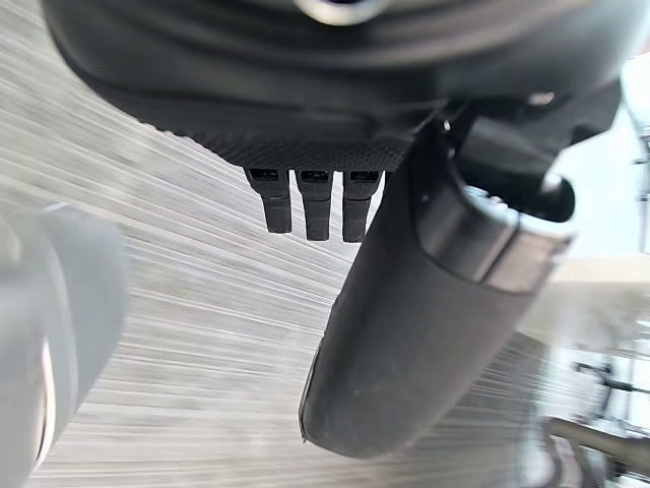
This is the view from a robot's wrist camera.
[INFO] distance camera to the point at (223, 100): 5 cm
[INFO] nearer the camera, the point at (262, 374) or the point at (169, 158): The point at (169, 158)
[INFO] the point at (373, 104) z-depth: 5 cm
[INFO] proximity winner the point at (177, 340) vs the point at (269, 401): The point at (177, 340)
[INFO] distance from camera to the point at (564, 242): 5 cm
